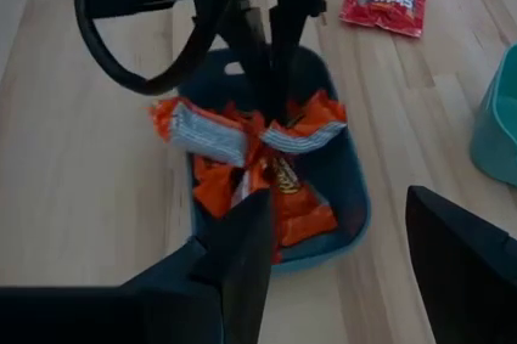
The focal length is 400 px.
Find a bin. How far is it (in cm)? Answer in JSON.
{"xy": [344, 178], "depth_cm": 25.1}
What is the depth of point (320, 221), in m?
0.260
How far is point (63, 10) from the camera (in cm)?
37.3
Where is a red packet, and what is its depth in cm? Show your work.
Position in the image: (388, 5)
Opposite edges: (343, 3), (425, 11)
Apparent size = sqrt((425 - 343)**2 + (11 - 3)**2) = 82 px
Actual size ~ 8.2 cm
Distance = focal length * actual size / apparent size = 400 * 8.2 / 82 = 40.0 cm
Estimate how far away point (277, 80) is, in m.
0.231
